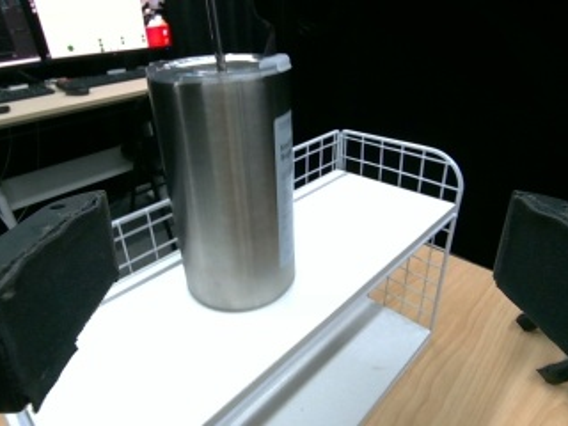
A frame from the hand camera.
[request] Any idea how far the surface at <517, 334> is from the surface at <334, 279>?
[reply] about 0.35 m
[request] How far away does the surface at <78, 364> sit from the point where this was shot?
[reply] about 0.24 m
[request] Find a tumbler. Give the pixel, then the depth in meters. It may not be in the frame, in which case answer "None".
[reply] <226, 178>, 0.22 m
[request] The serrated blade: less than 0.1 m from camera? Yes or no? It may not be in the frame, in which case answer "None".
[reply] None
